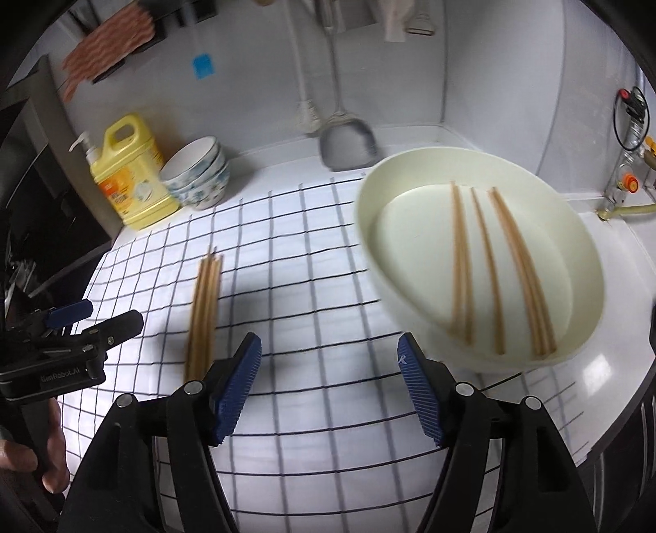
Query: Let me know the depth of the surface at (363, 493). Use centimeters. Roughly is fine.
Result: 15 cm from the camera.
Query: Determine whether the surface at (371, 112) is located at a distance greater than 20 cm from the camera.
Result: yes
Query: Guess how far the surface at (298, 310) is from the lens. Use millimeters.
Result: Looks like 256 mm.
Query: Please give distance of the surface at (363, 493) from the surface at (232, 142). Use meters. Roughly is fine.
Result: Straight line: 0.54 m.
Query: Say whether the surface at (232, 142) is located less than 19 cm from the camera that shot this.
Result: no
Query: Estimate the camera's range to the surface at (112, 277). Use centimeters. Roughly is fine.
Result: The surface at (112, 277) sits about 33 cm away.
